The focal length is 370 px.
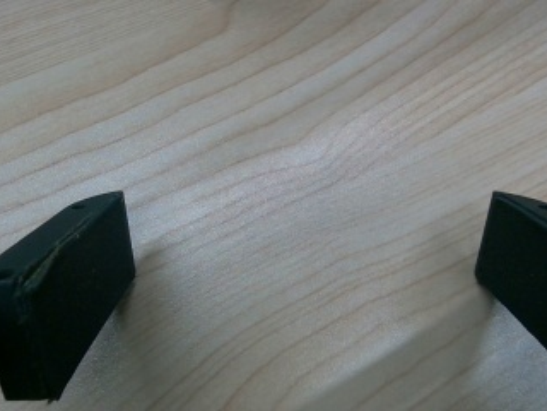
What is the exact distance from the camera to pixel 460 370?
0.114 metres

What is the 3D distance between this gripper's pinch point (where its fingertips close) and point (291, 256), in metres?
0.020

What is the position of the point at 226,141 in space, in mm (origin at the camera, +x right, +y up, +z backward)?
(-19, 26, -150)

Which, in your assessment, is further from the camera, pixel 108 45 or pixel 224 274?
pixel 108 45

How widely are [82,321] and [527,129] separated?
6.91 inches

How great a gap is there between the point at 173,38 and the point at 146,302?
0.122m

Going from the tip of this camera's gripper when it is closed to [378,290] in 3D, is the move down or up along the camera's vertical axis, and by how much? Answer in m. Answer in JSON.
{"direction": "down", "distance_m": 0.021}

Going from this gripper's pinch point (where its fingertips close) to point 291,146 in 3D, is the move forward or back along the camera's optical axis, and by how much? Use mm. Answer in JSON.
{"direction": "forward", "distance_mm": 36}

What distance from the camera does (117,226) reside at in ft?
0.290

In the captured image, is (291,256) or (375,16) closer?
(291,256)

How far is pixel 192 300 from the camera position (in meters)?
0.123

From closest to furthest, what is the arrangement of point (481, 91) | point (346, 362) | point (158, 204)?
point (346, 362)
point (158, 204)
point (481, 91)

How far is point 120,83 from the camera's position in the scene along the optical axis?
0.162 meters

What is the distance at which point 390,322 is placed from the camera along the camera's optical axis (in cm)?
12.1

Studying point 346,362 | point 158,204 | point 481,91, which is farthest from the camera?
point 481,91

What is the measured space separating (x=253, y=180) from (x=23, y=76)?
115 mm

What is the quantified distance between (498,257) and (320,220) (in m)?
0.060

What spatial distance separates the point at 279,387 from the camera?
11.2 cm

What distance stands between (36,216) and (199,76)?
0.283ft

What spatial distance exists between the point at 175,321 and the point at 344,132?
0.316 ft

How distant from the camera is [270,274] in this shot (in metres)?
0.127

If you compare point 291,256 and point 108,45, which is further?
point 108,45

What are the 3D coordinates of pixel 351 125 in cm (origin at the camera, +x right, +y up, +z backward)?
(3.2, 3.3, -15.4)

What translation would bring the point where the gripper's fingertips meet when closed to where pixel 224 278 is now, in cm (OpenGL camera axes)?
(-2.7, -1.7, -1.3)

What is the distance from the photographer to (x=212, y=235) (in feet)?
0.435

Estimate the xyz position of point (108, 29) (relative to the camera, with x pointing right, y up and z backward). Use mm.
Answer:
(-79, 84, -176)

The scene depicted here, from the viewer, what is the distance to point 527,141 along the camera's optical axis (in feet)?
0.500
